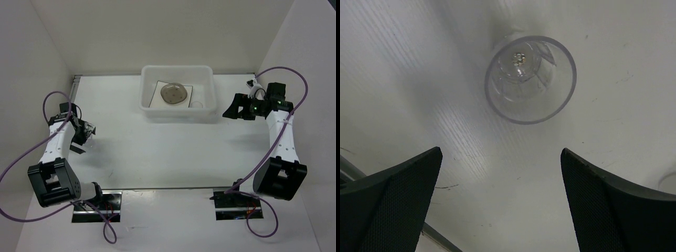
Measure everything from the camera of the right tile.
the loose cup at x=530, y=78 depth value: 0.212 metres.
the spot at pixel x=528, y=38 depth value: 0.190 metres.
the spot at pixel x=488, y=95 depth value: 0.217 metres.
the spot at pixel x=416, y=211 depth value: 0.109 metres.
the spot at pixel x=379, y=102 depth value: 0.205 metres.
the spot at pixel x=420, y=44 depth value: 0.181 metres.
